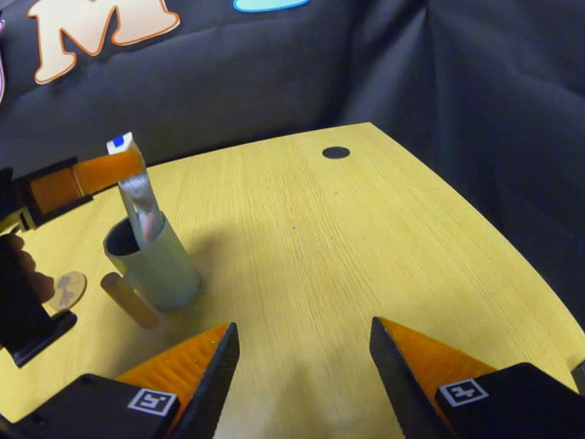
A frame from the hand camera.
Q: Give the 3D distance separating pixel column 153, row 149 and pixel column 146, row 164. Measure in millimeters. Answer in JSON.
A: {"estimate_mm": 49}
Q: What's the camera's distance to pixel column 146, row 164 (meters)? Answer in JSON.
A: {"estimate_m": 0.61}
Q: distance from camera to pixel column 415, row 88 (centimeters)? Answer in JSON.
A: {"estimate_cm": 63}
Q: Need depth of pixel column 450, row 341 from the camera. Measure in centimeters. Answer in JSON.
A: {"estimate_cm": 20}
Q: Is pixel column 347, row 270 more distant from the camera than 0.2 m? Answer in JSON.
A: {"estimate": true}
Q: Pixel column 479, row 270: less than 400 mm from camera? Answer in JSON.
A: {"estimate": true}
